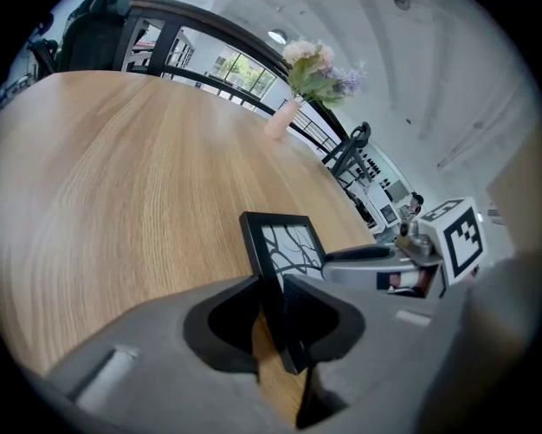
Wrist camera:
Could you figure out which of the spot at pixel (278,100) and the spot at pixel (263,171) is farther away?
spot at pixel (278,100)
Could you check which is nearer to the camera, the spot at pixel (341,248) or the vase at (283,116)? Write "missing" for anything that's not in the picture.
spot at pixel (341,248)
